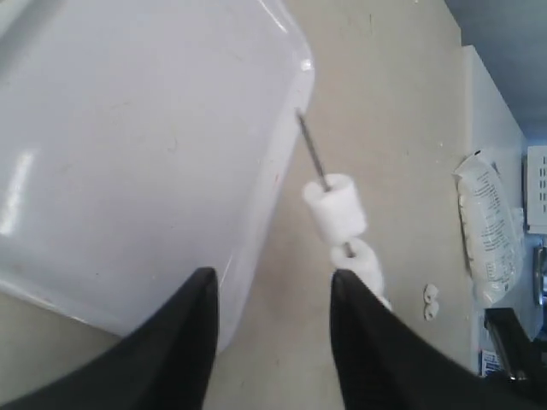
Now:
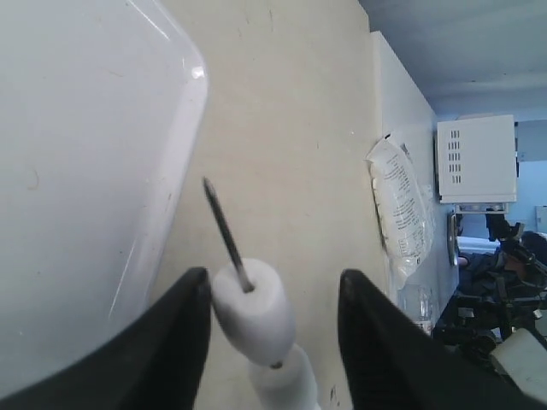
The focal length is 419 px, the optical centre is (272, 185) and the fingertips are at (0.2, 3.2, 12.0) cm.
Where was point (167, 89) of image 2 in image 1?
[279, 78]
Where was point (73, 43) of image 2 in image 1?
[208, 27]
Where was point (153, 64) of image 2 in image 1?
[269, 54]
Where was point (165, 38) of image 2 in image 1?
[281, 30]
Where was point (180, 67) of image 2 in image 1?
[291, 59]
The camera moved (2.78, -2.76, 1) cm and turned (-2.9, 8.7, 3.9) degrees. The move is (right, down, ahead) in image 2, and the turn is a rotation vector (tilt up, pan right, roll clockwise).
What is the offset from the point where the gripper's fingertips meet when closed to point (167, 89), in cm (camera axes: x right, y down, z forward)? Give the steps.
Match in image 1: (279, 78)
Lens distortion: small
With the camera's turn undone = (279, 78) rotated by (2.9, -8.7, -3.9) degrees = (206, 56)
Shift in x = 206 − 167 = 39 px
Pixels from centre = 206 − 272 = -66 px
Depth = (focal length × move right − pixels from centre × move ahead) / shift = (419 × 2.78 − (-66) × 1) / 39 = (1164.82 − (-66)) / 39 = 1230.82 / 39 = 31.6 cm
Right of the camera = (x − centre x) × depth / focal length = (167 − 272) × 31.6 / 419 = -7.9 cm
Down from the camera = (y − centre y) × depth / focal length = (89 − 185) × 31.6 / 419 = -7.2 cm
Offset = (right, down, depth) − fingertips = (-7.9, -7.2, 31.6) − (0.2, 3.2, 12.0) = (-8.1, -10.4, 19.6) cm
If I closed now, would that point be between the fingertips? no
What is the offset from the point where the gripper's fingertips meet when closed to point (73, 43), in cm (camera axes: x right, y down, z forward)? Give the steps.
Match in image 1: (208, 27)
Lens distortion: small
With the camera's turn undone = (208, 27) rotated by (2.9, -8.7, -3.9) degrees = (127, 3)
Shift in x = 127 − 73 = 54 px
Pixels from centre = 127 − 272 = -145 px
Depth = (focal length × move right − pixels from centre × move ahead) / shift = (419 × 2.78 − (-145) × 1) / 54 = (1164.82 − (-145)) / 54 = 1309.82 / 54 = 24.3 cm
Right of the camera ≈ -11.4 cm
Down from the camera ≈ -8.2 cm
Offset = (right, down, depth) − fingertips = (-11.4, -8.2, 24.3) − (0.2, 3.2, 12.0) = (-11.6, -11.4, 12.3) cm
If I closed now, would that point be between the fingertips? no
